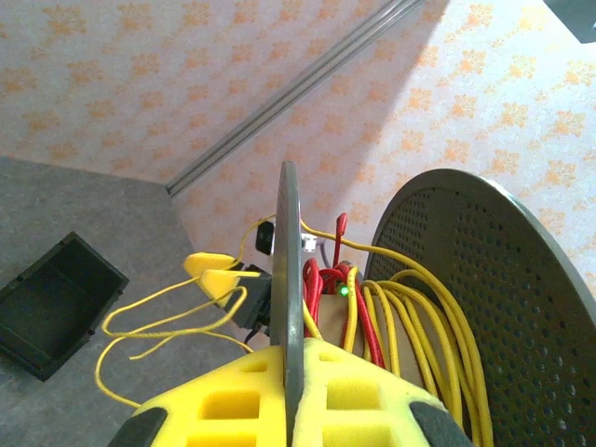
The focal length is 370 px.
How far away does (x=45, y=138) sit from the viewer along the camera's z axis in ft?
2.163

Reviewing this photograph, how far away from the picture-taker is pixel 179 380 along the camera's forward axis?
2.259 feet

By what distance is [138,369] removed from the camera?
63.1cm

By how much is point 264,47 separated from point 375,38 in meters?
0.275

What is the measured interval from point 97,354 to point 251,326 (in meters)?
0.346

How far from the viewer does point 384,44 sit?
0.832 meters

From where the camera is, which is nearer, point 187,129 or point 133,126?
point 133,126

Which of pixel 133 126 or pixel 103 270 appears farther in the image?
pixel 133 126

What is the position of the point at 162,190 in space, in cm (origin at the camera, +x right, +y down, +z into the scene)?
(-35.2, -9.1, 98.2)

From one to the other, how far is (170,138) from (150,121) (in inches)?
3.51

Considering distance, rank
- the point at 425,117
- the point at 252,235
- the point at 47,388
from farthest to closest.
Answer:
the point at 252,235
the point at 425,117
the point at 47,388

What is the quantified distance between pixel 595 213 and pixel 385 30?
57.3 cm

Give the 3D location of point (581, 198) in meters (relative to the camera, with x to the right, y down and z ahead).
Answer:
(0.545, -0.048, 0.687)

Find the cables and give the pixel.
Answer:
[410,307]

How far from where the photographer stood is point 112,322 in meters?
0.638

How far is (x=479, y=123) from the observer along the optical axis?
0.756 metres

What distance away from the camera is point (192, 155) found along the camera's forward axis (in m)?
0.962

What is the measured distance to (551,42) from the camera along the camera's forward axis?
70.2 cm
